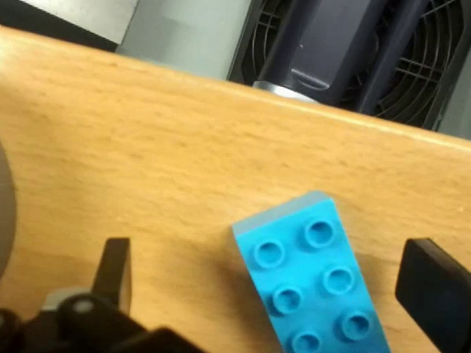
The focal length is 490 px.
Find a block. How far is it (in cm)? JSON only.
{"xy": [291, 239], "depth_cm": 16.4}
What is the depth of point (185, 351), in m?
0.091
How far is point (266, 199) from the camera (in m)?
0.175
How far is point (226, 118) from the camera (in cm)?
16.9
